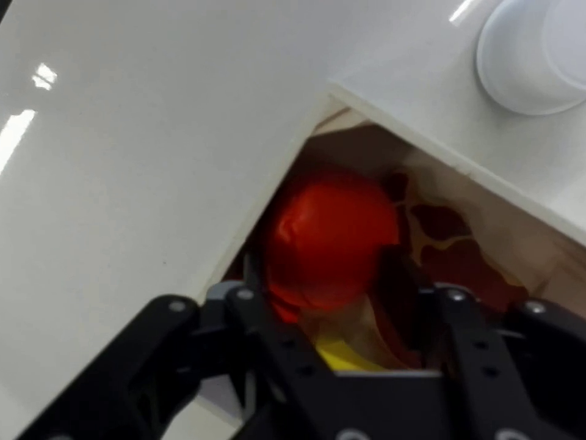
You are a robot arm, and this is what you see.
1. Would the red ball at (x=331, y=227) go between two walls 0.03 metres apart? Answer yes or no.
no
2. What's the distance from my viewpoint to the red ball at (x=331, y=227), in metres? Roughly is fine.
Close to 0.16 metres.
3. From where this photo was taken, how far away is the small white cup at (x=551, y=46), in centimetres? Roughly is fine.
It's roughly 14 centimetres from the lens.
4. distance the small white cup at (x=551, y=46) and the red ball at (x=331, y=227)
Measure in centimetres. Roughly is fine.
Somewhere around 9 centimetres.
